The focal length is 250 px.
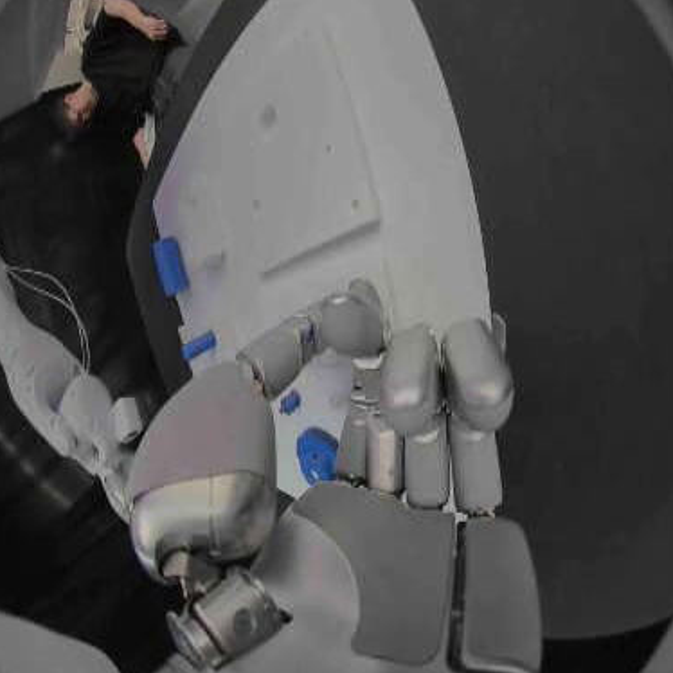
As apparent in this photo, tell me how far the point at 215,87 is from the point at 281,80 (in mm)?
92

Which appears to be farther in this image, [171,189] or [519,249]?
[171,189]

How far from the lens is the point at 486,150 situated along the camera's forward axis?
8.9 cm

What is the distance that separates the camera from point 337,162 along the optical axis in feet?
0.397

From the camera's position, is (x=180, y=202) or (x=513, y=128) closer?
(x=513, y=128)

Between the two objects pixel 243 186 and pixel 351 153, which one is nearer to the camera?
pixel 351 153

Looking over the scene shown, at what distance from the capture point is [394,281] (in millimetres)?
132

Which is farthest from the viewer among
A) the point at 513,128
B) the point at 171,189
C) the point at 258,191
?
the point at 171,189

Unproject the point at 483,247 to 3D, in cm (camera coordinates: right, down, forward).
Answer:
(7.1, -3.5, 10.3)

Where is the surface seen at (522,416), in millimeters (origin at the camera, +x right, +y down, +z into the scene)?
(107, 36, 113)

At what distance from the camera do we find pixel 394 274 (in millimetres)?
131

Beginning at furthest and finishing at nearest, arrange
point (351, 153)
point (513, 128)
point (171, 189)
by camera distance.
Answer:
1. point (171, 189)
2. point (351, 153)
3. point (513, 128)

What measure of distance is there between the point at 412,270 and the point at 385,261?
16mm

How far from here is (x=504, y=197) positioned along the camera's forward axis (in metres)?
0.091

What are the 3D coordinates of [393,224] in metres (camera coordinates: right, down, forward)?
(0.030, -0.048, 0.123)

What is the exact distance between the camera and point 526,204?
8.6 centimetres

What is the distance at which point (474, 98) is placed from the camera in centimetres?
8.4

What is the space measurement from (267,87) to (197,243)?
0.139 meters

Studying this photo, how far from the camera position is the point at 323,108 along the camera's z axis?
11.6 centimetres

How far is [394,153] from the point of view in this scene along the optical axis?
0.365 ft

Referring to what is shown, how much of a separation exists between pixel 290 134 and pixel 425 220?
9.3cm

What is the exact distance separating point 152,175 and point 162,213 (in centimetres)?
8.5

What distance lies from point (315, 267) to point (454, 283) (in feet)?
0.284
